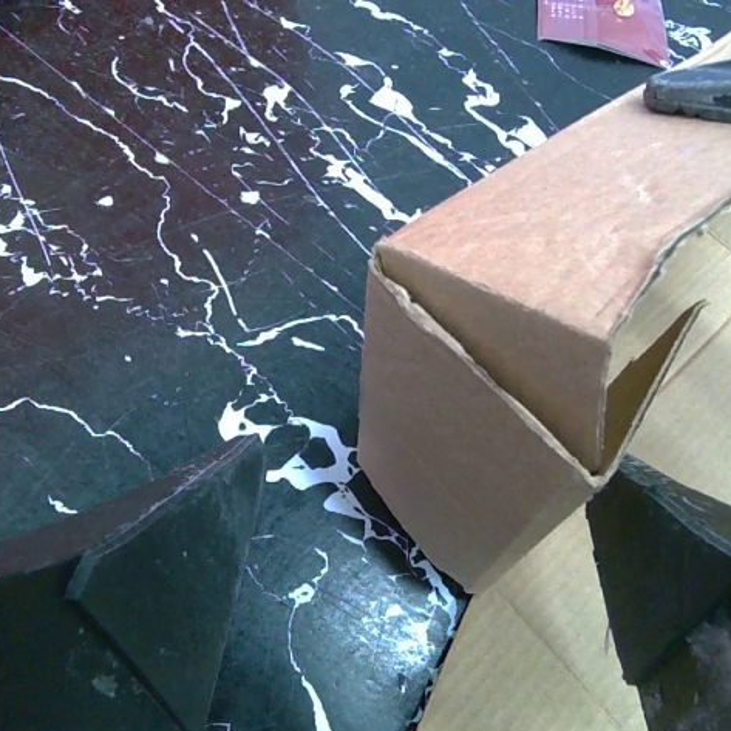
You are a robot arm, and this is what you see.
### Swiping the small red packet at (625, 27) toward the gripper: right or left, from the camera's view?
Left.

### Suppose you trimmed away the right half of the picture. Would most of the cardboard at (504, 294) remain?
No.

